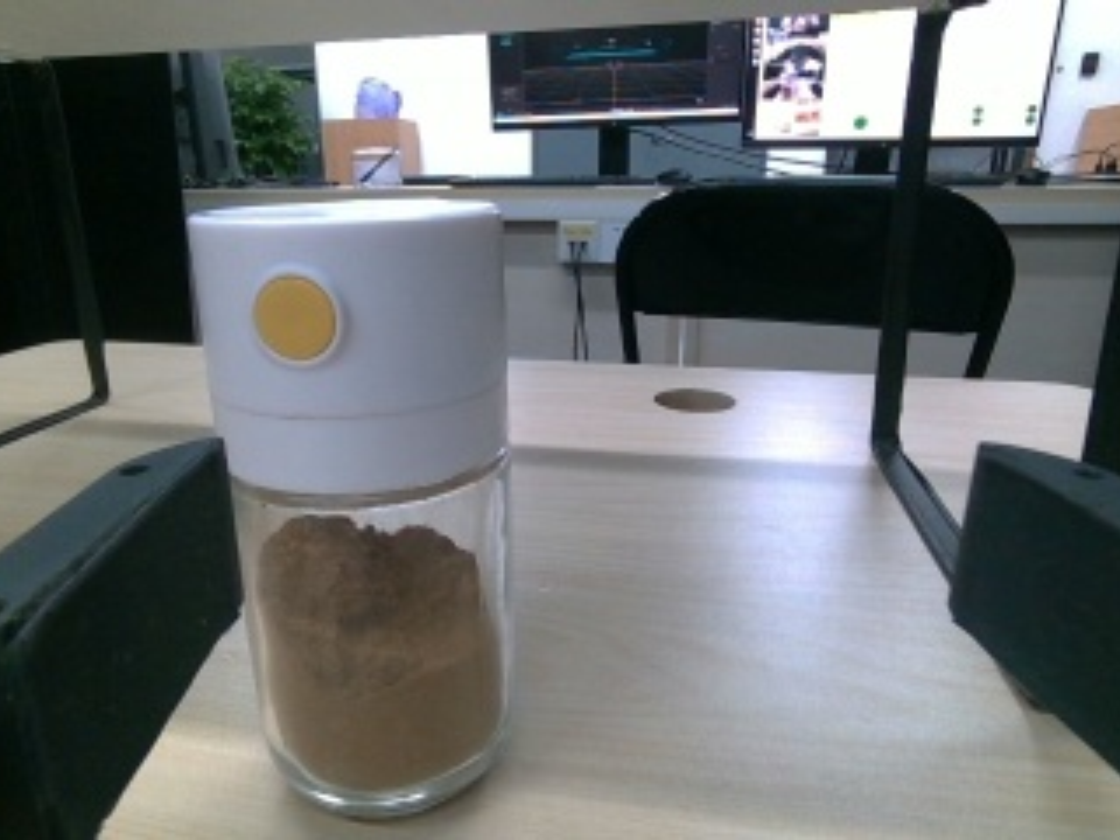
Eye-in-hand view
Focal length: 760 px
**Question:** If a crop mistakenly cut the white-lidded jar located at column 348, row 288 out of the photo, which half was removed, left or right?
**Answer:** left

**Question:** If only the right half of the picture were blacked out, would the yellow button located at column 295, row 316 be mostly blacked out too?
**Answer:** no

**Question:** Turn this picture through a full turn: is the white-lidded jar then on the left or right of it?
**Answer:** left

